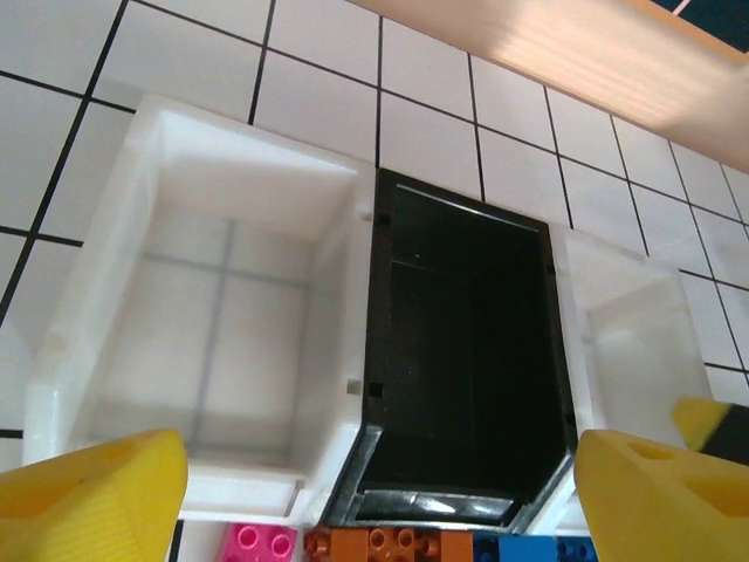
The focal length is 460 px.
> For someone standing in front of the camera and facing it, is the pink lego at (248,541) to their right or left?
right
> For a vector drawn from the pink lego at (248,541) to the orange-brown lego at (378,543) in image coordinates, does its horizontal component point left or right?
right
